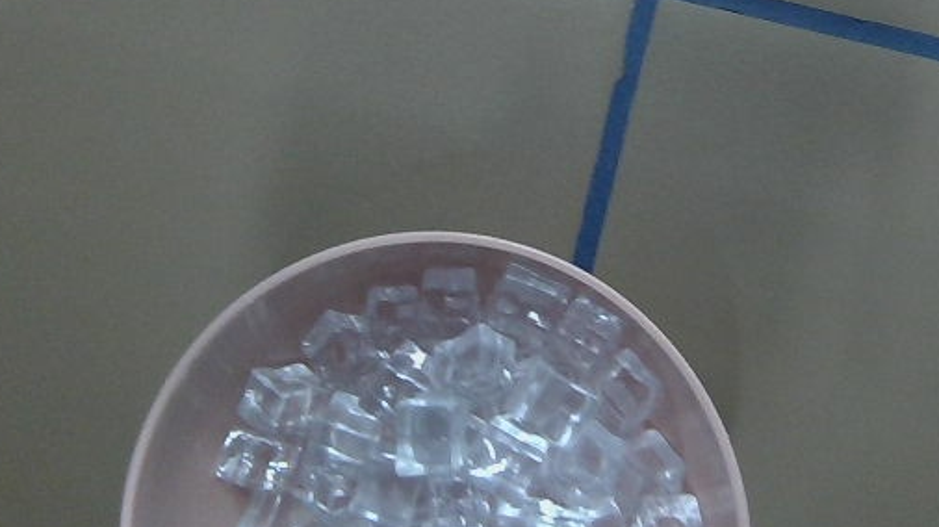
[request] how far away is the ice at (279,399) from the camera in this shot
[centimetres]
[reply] approx. 32.4 centimetres
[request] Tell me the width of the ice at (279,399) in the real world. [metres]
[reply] approx. 0.026 metres
